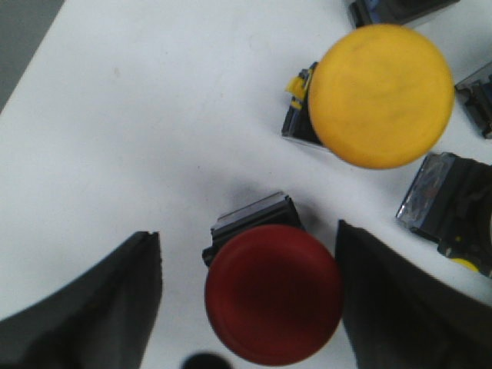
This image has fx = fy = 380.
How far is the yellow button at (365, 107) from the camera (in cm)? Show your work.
Physical size ≈ 3.8 cm
Edges: (344, 160), (400, 26)
Size in the image = √((400 − 344)² + (160 − 26)²) = 145 px
Depth = focal length × physical size ÷ size in the image = 380 × 3.8 ÷ 145 = 10.0 cm
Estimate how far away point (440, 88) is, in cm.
10.1
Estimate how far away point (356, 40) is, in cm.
10.2
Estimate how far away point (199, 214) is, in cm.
17.9
